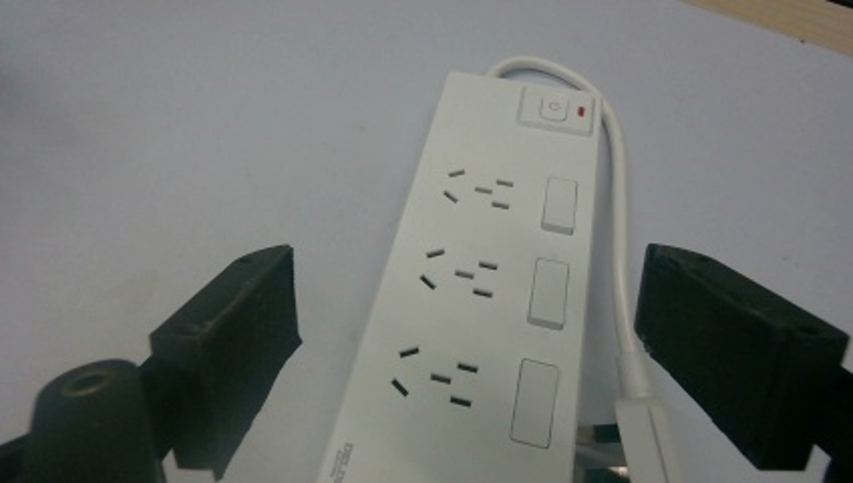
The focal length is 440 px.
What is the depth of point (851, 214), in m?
0.223
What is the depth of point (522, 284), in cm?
18.2
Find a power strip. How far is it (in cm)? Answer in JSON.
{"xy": [459, 407], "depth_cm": 16.0}
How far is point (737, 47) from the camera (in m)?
0.285
